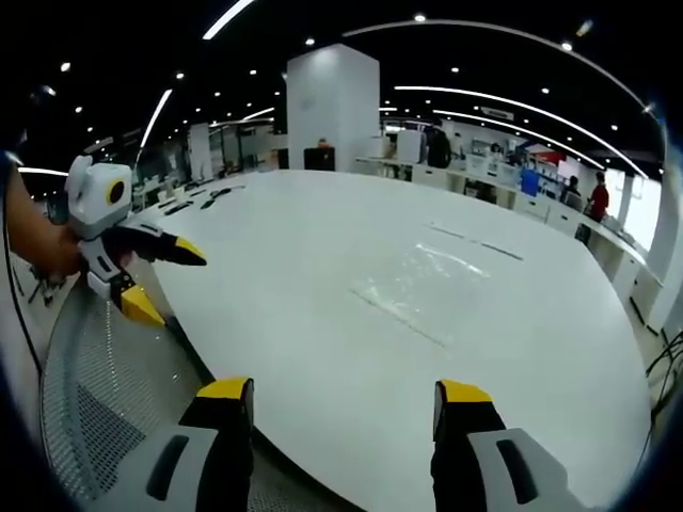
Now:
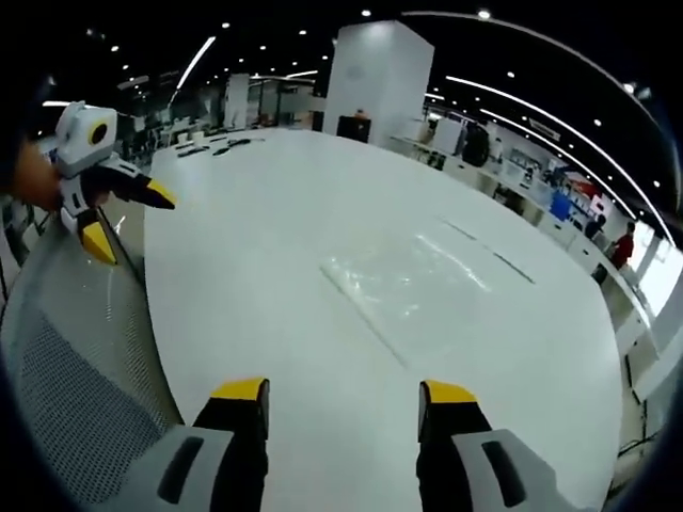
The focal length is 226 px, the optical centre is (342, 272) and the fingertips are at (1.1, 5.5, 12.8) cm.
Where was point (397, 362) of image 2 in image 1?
[440, 347]
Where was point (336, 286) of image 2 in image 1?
[367, 300]
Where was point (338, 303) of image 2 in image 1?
[375, 314]
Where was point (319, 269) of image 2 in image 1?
[347, 290]
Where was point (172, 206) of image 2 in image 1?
[204, 262]
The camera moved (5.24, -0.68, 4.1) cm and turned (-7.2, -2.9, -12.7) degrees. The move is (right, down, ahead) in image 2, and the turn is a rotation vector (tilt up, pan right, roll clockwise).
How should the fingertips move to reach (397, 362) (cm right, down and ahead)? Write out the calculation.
Same point in image 1: (440, 347)
Lens distortion: too large to triangulate
Depth ≈ 20.5 cm
Right of the camera ≈ 5.4 cm
Down from the camera ≈ 8.8 cm
Offset = (right, down, depth) − fingertips = (5.4, 8.8, 20.5) − (1.1, 5.5, 12.8) = (4.3, 3.3, 7.7) cm
Between the fingers? no
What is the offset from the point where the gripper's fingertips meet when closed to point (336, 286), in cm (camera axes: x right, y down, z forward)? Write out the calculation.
Same point in image 1: (367, 300)
Lens distortion: small
With the camera's turn undone = (367, 300) rotated by (7.2, 2.9, 12.7) degrees = (375, 278)
Disparity in x = 375 − 336 = 39 px
Pixels from centre = 375 − 342 = 33 px
Depth = (focal length × move right − pixels from centre × move ahead) ÷ disparity = (226 × 5.24 − 33 × 4.1) ÷ 39 = (1184.24 − 135.3) ÷ 39 = 1048.94 ÷ 39 = 26.9 cm
Right of the camera = (x − centre x) × depth ÷ focal length = (336 − 342) × 26.9 ÷ 226 = -0.7 cm
Down from the camera = (y − centre y) × depth ÷ focal length = (286 − 272) × 26.9 ÷ 226 = 1.7 cm
Offset = (right, down, depth) − fingertips = (-0.7, 1.7, 26.9) − (1.1, 5.5, 12.8) = (-1.8, -3.8, 14.1) cm
Between the fingers? no
